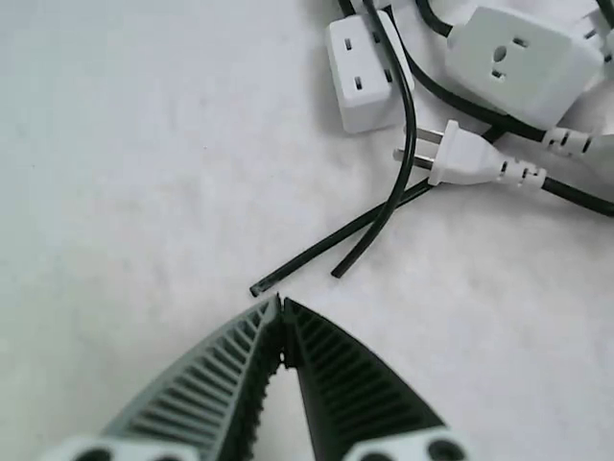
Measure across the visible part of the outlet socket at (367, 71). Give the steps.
True size ≈ 2.0 cm
Endpoints: (334, 79), (390, 66)
Size in the image = √((390 - 334)² + (79 - 66)²) = 57 px
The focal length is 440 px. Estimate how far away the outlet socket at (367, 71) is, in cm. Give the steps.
Depth = focal length × true size / size in the image = 440 × 2.0 / 57 = 15.4 cm
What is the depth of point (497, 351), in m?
0.135
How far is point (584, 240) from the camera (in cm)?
13.9
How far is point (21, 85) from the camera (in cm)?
19.9
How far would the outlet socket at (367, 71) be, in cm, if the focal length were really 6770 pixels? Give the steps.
Depth = focal length × true size / size in the image = 6770 × 2.0 / 57 = 237.5 cm
